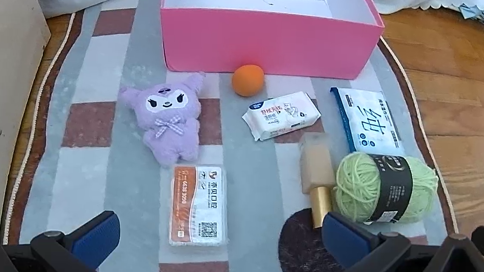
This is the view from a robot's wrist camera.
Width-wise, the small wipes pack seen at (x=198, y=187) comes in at 2in.
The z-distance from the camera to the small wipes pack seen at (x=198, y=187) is 13in.
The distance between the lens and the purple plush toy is 14in.
